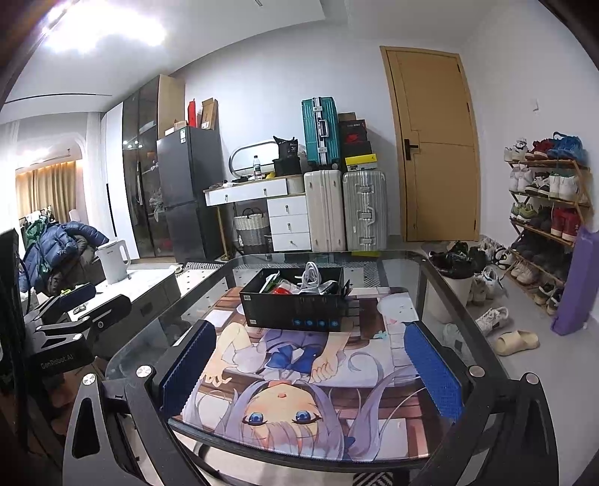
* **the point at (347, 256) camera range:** 79.1 centimetres
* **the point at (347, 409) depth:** 22.3 centimetres
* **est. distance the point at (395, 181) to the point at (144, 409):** 233.1 centimetres
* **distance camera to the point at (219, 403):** 23.5 centimetres
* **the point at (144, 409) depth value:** 4.1 centimetres
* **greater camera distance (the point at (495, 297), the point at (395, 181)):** the point at (395, 181)
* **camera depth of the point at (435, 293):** 46.5 centimetres
